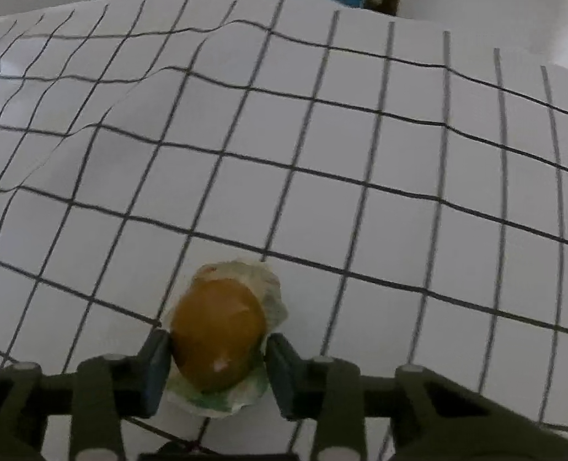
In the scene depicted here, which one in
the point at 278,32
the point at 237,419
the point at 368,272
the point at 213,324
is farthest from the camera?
the point at 278,32

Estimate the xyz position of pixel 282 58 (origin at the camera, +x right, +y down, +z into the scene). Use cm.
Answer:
(0.2, -10.8, 24.2)

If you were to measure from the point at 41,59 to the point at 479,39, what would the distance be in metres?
0.330

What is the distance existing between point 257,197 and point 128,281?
7.7cm

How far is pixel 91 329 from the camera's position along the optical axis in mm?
182

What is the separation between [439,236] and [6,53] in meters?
0.358

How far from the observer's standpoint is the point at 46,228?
0.670ft

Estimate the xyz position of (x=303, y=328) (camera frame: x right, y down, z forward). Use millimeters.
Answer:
(9, 43, 179)

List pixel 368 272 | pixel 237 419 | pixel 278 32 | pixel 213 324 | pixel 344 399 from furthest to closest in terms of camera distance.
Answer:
pixel 278 32, pixel 368 272, pixel 237 419, pixel 213 324, pixel 344 399

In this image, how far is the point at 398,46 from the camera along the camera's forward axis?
24.3 cm

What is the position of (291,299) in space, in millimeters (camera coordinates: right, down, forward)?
(4, 31, 184)

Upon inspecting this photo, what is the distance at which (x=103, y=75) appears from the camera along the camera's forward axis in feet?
0.820

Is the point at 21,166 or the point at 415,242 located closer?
the point at 415,242

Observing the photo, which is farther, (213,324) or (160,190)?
(160,190)

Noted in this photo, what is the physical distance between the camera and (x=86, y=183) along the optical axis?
21.2 cm

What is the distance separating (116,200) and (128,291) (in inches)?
2.09

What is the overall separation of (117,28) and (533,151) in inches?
11.82

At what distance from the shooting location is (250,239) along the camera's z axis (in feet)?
0.645

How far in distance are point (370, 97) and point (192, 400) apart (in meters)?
0.185

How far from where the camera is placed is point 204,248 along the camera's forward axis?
7.72 inches

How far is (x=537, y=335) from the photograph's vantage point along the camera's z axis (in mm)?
170

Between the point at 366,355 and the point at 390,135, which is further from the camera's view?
the point at 390,135

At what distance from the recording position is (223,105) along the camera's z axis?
0.229 metres
